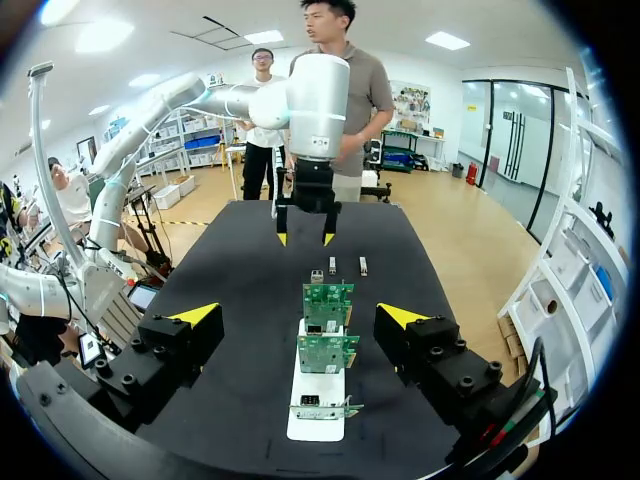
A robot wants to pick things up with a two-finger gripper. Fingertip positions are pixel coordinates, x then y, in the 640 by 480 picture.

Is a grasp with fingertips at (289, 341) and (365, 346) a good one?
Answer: Yes

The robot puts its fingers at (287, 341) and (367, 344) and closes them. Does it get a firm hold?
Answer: Yes

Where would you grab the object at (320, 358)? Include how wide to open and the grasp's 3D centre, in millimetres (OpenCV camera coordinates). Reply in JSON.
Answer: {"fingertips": [[290, 346], [363, 342]], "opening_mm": 83, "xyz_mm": [23, 124, 210]}

